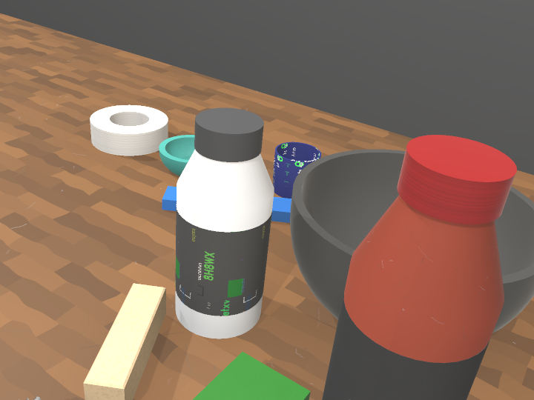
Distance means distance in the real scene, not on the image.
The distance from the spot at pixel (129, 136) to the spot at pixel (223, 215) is 22 centimeters.
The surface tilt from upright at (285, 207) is 90°.
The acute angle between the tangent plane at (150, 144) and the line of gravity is 0°.
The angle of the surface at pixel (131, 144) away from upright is 0°.
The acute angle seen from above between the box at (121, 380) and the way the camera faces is 3°.
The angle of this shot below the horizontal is 30°.
